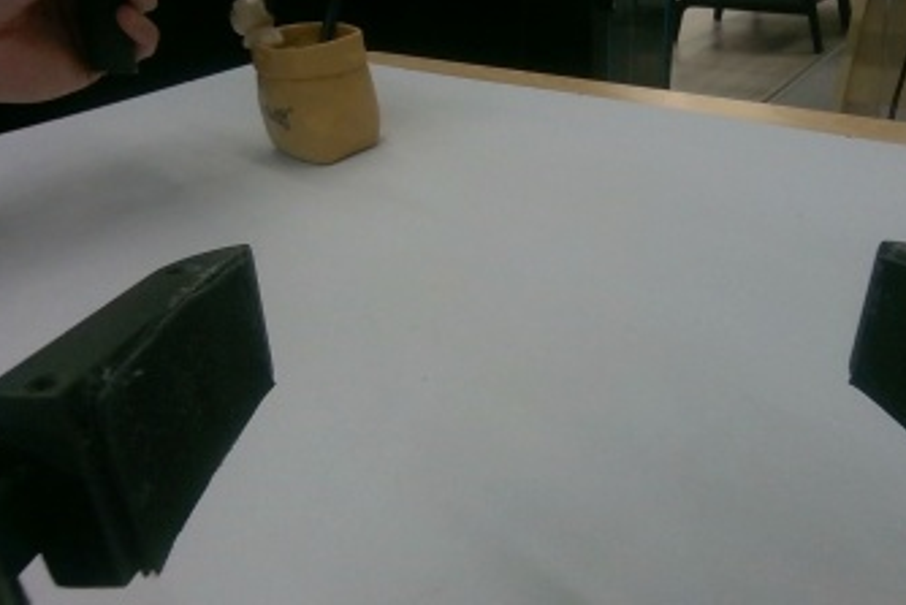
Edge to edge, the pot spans 78 mm.
